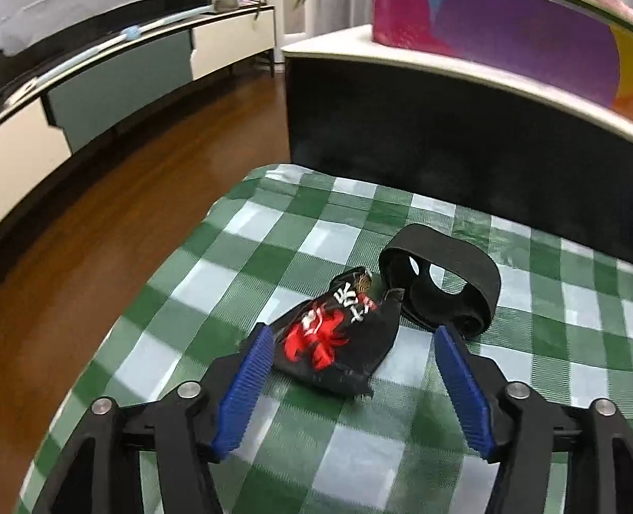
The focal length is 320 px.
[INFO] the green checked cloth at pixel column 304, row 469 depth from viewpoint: 11.1 centimetres
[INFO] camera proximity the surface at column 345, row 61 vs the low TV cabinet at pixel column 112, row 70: The surface at column 345, row 61
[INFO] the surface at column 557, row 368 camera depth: 12.6 centimetres
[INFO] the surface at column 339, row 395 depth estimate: 13.3 centimetres
